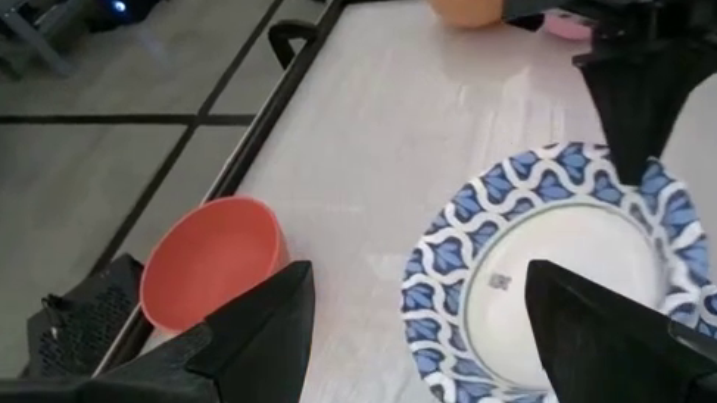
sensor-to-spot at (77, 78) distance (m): 2.58
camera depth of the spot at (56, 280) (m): 1.67
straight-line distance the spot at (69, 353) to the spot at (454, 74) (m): 0.81
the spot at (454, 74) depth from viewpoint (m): 0.61
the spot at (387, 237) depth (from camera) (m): 0.50
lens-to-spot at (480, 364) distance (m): 0.30
